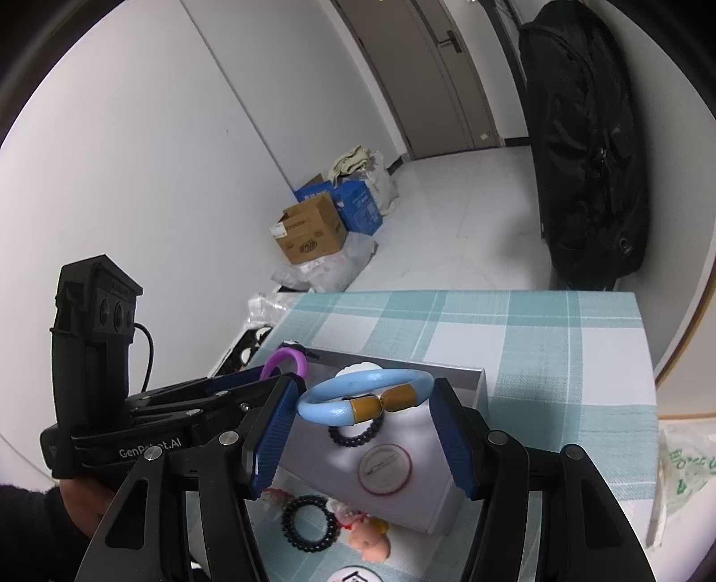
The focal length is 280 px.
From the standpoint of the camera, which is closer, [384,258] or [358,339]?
[358,339]

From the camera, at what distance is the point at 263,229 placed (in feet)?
3.835

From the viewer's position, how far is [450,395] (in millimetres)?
98

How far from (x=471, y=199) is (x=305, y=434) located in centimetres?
143.1

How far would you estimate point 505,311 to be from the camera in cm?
24.2

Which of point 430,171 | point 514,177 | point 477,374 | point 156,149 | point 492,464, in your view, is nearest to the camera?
point 492,464

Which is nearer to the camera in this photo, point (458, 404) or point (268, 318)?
point (458, 404)

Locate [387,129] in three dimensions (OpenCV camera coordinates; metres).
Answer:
(0.203, -1.604, 2.066)

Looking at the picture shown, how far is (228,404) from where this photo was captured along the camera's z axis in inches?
4.71

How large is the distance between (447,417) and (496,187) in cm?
158.8

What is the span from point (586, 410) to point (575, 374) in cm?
3.3

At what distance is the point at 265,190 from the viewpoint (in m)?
1.153

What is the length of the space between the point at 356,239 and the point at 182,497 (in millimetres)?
1235

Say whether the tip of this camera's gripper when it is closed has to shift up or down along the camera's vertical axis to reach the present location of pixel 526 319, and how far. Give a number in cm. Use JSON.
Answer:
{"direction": "up", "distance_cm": 2.8}

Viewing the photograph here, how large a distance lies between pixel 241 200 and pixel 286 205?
26.1cm

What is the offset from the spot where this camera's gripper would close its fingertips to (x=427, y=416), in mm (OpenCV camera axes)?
(48, 46, 73)

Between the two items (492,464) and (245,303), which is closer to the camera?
(492,464)

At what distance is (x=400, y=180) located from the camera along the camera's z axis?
1.938m

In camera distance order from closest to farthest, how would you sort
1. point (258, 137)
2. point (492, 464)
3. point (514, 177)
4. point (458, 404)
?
point (492, 464) → point (458, 404) → point (258, 137) → point (514, 177)

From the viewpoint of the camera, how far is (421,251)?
1.145 m

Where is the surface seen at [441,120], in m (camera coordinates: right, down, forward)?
(0.642, -1.595, 1.850)

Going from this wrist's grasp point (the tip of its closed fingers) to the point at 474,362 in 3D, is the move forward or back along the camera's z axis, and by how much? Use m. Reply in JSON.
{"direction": "forward", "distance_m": 0.092}

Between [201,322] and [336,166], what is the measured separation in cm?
102.7

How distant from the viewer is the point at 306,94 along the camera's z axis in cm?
127.3

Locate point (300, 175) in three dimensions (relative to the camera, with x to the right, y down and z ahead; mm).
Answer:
(-341, -725, 1332)

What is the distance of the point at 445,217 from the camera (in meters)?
1.273

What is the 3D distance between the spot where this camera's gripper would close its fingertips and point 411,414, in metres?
0.099
